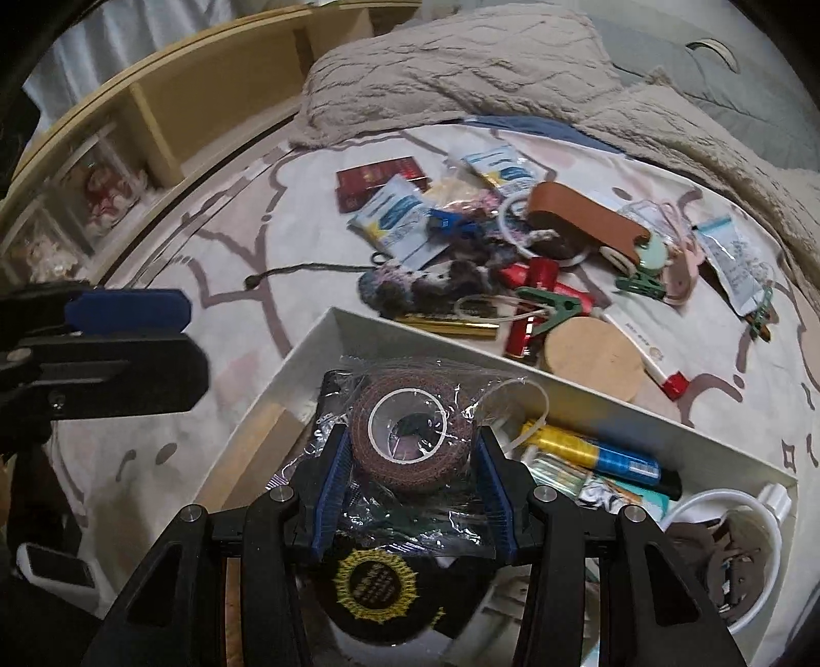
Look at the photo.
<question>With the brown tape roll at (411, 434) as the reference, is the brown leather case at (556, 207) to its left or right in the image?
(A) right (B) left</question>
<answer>A</answer>
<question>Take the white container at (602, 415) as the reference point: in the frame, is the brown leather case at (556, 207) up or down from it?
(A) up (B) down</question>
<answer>A</answer>
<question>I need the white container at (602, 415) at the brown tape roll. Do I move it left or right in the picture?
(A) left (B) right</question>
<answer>A</answer>
